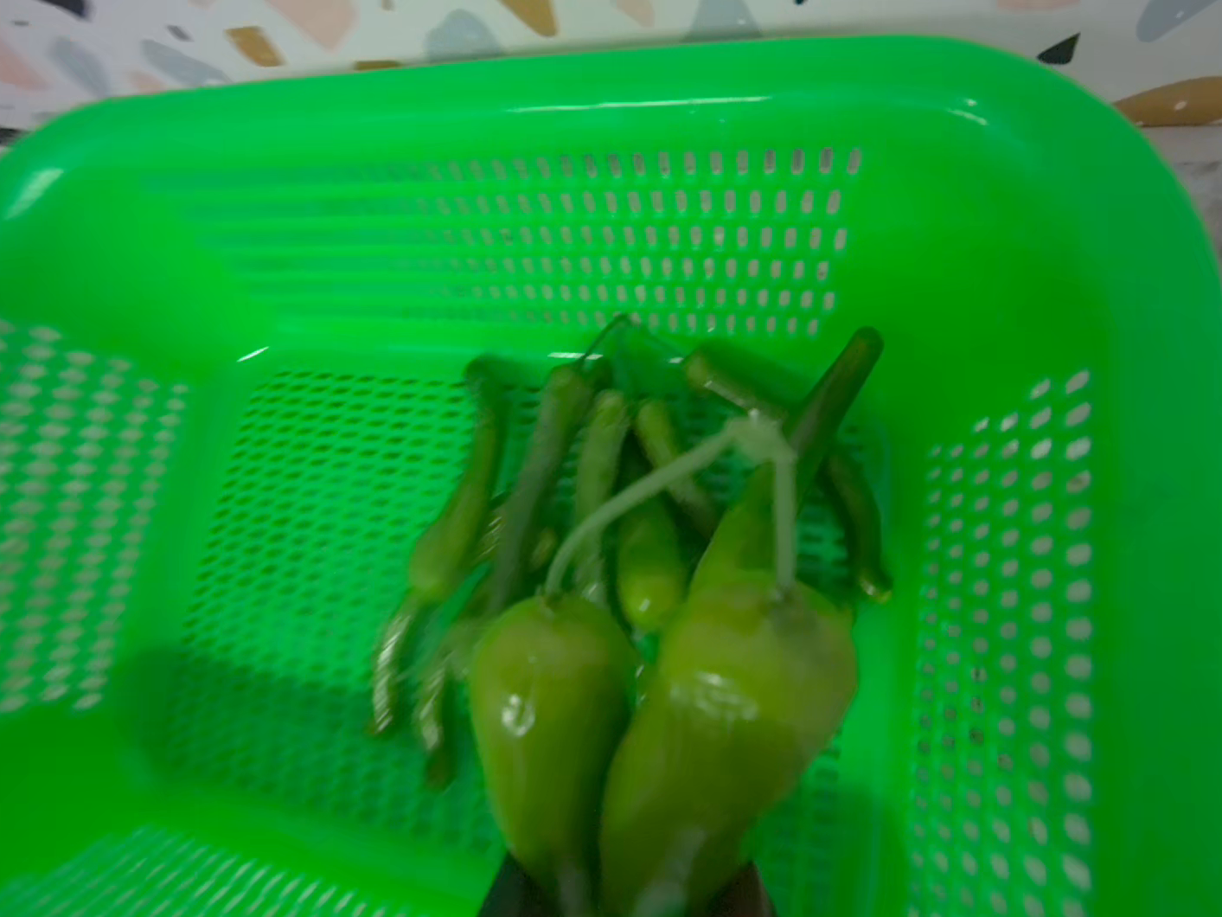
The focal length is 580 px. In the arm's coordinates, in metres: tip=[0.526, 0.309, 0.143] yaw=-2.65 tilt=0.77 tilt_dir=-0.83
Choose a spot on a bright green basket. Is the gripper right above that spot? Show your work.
Bright green basket: at (76, 269)
Going straight down, the gripper lands at: (629, 848)
Offset right in the picture ≈ -0.222 m
Offset up in the picture ≈ 0.164 m
Picture right, in the arm's axes = (cos(yaw), sin(yaw)) = (cos(-2.65), sin(-2.65)) = (-0.882, -0.472)
Picture up, in the arm's axes = (-sin(yaw), cos(yaw)) = (0.472, -0.882)
Move = offset right × picture right + offset up × picture up = -0.222 × (-0.882, -0.472) + 0.164 × (0.472, -0.882) = (0.273, -0.040) m
Target = tip + move = (0.526, 0.309) + (0.273, -0.040) = (0.799, 0.269) m
Length of the move = √(0.273² + (-0.040)²) = 0.276 m
Lined up (within 0.02 m)? 0.276 ≥ 0.02, so no
